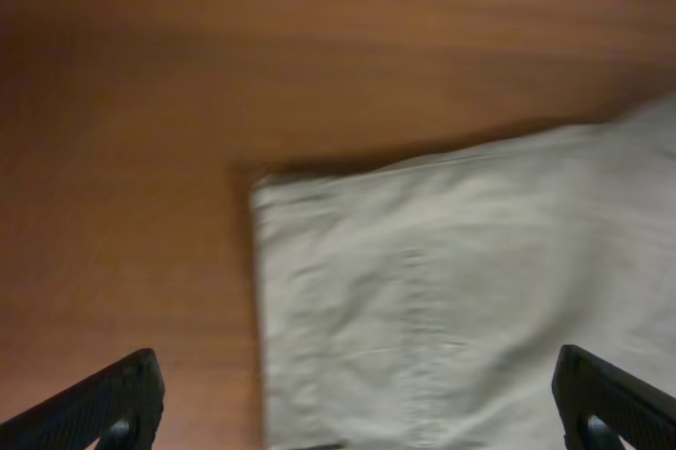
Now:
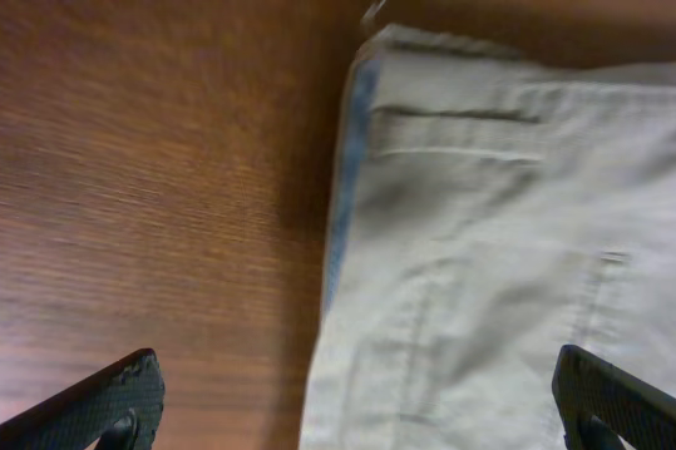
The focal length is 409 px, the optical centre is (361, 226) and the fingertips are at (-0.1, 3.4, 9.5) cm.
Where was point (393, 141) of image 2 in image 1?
[267, 216]
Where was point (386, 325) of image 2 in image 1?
[296, 303]
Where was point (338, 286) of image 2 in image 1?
[266, 290]
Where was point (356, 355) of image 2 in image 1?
[285, 322]
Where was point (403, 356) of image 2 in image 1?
[308, 319]
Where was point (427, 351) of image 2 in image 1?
[320, 315]
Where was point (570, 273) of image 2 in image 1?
[389, 265]
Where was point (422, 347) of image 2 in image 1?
[317, 314]
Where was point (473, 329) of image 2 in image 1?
[343, 300]
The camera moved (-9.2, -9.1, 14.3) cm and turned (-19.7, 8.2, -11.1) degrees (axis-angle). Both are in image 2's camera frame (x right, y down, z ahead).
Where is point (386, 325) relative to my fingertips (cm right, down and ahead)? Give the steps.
Match in image 1: (296, 303)
Lens distortion: small
Corrected for the turn = (296, 303) rotated by (19.7, -8.2, 11.1) degrees = (234, 141)
Disparity in y = 141 - 325 = -184 px
Pixels from centre = 141 - 226 = -85 px
Depth = (focal length * move down - pixels from centre * move ahead) / disparity = (409 * (-9.1) - (-85) * 14.3) / (-184) = (-3721.9 - (-1215.5)) / (-184) = -2506.4 / (-184) = 13.6 cm
Right of the camera = (x - centre x) * depth / focal length = (386 - 361) * 13.6 / 409 = 0.8 cm
Down from the camera = (y - centre y) * depth / focal length = (325 - 226) * 13.6 / 409 = 3.3 cm
From the fingertips = (right, down, depth) - fingertips = (0.8, 3.3, 13.6) - (-0.1, 3.4, 9.5) = (0.9, -0.1, 4.1) cm
Is that point where the fingertips would close? no
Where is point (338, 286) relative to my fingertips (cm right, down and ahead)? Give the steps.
Match in image 1: (266, 290)
Lens distortion: small
Corrected for the turn = (266, 290) rotated by (19.7, -8.2, 11.1) degrees = (203, 121)
Disparity in y = 121 - 286 = -165 px
Pixels from centre = 121 - 226 = -105 px
Depth = (focal length * move down - pixels from centre * move ahead) / disparity = (409 * (-9.1) - (-105) * 14.3) / (-165) = (-3721.9 - (-1501.5)) / (-165) = -2220.4 / (-165) = 13.5 cm
Right of the camera = (x - centre x) * depth / focal length = (338 - 361) * 13.5 / 409 = -0.8 cm
Down from the camera = (y - centre y) * depth / focal length = (286 - 226) * 13.5 / 409 = 2.0 cm
From the fingertips = (right, down, depth) - fingertips = (-0.8, 2.0, 13.5) - (-0.1, 3.4, 9.5) = (-0.7, -1.4, 4.0) cm
Is that point where the fingertips would close? no
